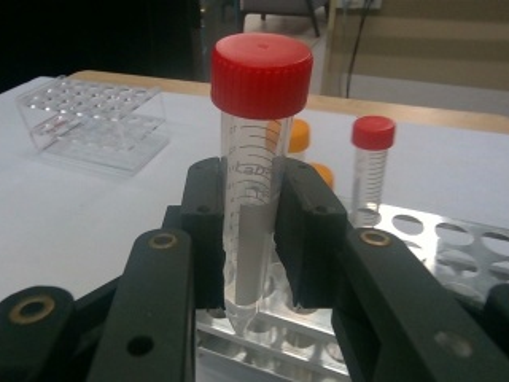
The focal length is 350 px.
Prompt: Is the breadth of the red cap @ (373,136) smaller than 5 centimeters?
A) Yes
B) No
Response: A) Yes

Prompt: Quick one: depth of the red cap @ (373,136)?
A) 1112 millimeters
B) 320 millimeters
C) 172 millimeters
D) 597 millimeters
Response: C) 172 millimeters

